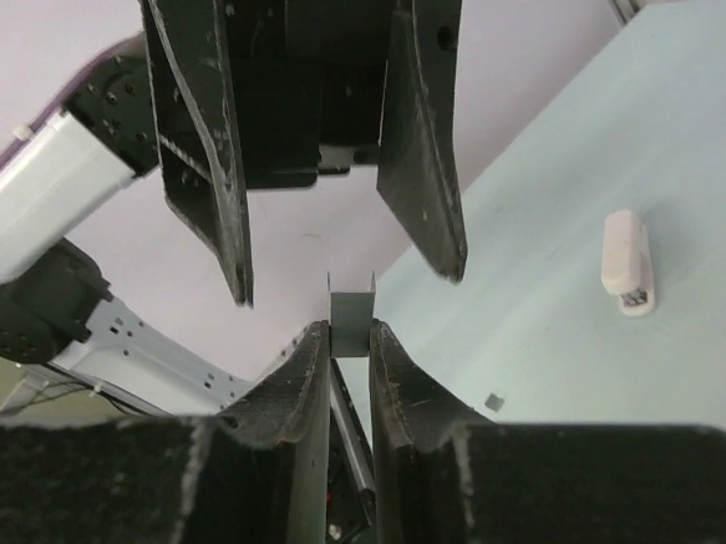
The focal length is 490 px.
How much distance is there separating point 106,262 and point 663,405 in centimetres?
70.3

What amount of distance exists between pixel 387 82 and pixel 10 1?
62.6cm

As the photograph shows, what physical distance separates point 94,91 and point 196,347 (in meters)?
0.571

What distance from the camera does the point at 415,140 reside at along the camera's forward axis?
0.167m

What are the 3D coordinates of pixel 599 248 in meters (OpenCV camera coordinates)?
(0.248, -0.025, 0.511)

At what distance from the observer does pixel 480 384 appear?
1.702 feet

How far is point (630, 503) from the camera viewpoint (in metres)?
0.031

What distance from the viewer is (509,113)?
2.513 ft

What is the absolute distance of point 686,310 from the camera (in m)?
0.405

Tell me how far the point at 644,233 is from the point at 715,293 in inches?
3.52

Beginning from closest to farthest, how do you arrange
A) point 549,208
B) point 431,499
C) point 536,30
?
point 431,499 → point 549,208 → point 536,30

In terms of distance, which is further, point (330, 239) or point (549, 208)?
point (330, 239)

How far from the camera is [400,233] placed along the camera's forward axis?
796 mm

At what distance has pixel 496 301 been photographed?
0.577m

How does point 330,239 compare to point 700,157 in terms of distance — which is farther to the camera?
point 330,239

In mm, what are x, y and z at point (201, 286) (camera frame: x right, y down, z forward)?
(-253, 23, 756)

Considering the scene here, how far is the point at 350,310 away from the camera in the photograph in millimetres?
143

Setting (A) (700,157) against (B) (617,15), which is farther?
(B) (617,15)

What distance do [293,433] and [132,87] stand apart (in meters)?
0.287

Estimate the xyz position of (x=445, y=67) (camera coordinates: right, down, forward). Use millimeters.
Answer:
(28, -69, 166)

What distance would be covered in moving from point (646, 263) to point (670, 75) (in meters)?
0.298

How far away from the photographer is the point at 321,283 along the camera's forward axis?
0.799 metres

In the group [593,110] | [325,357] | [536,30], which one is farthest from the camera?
[536,30]
